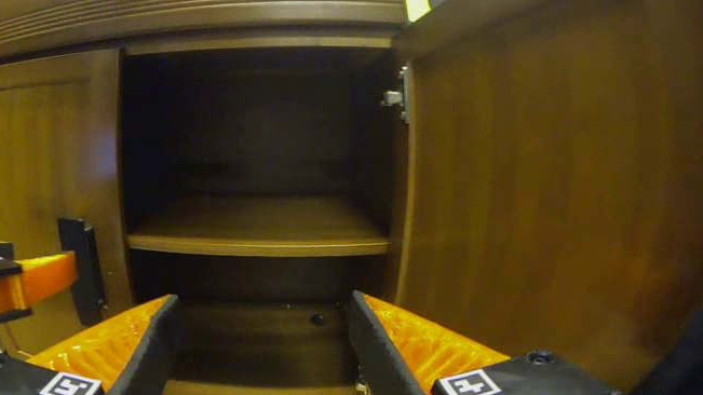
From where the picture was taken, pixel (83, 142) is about twenty-six centimetres away.
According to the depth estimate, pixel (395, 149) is thirty-four centimetres from the camera.
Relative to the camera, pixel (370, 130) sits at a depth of forty-five centimetres.
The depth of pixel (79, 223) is twenty-five centimetres.
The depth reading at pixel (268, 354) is fifty-three centimetres.
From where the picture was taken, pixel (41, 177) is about twenty-five centimetres away.
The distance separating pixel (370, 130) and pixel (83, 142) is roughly thirty-five centimetres.
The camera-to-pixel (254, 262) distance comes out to seventy centimetres.
